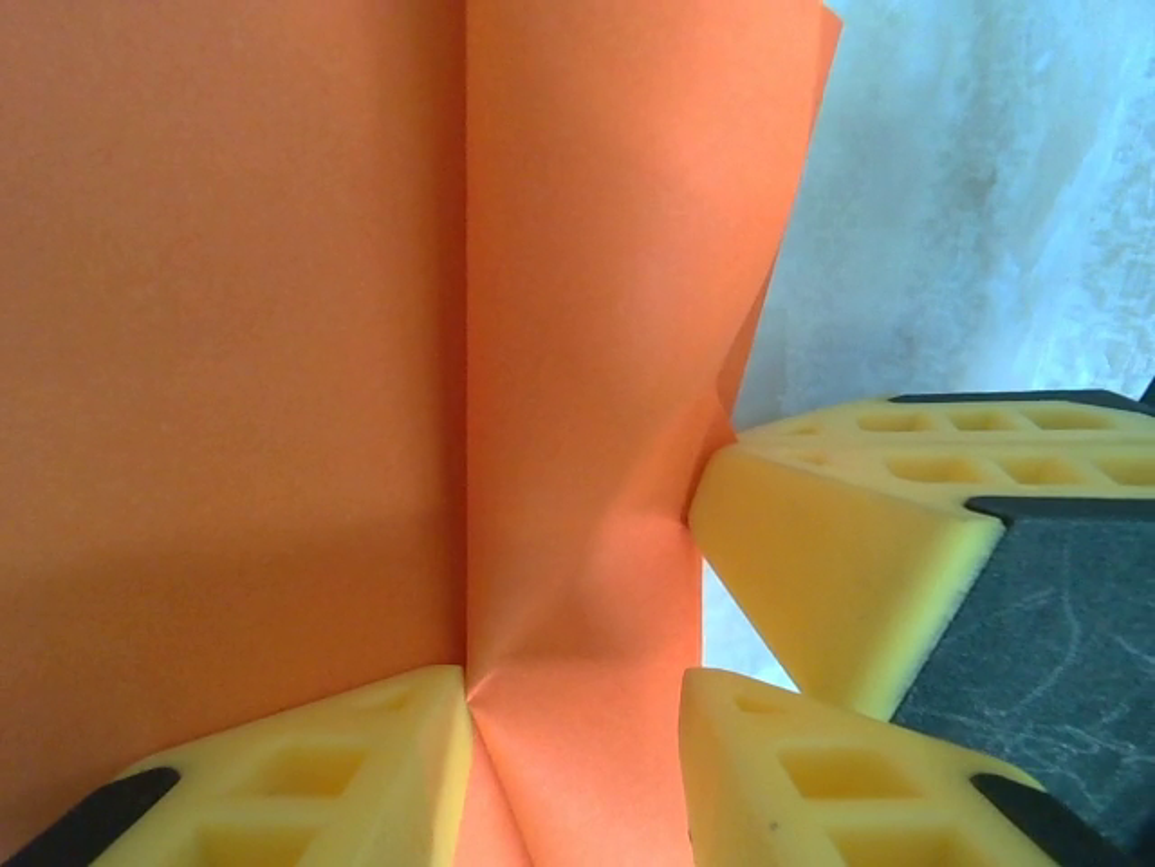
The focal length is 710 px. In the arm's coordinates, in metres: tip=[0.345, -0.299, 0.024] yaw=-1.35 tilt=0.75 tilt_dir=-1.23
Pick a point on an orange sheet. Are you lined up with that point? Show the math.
Orange sheet: pixel (258, 270)
Going straight down, the gripper lands at: (545, 678)
Error right in the image ≈ -0.028 m
Error up in the image ≈ 0.057 m
Image right, in the arm's axes = (cos(yaw), sin(yaw)) = (cos(-1.35), sin(-1.35)) = (0.219, -0.976)
Image up, in the arm's axes = (-sin(yaw), cos(yaw)) = (0.976, 0.219)
Move = error right × image right + error up × image up = -0.028 × (0.219, -0.976) + 0.057 × (0.976, 0.219) = (0.050, 0.040) m
Goal = tip + move = (0.345, -0.299) + (0.050, 0.040) = (0.395, -0.259) m
Distance to move = √(0.050² + 0.040²) = 0.064 m
Lined up (within 0.02 m)? 0.064 ≥ 0.02, so no
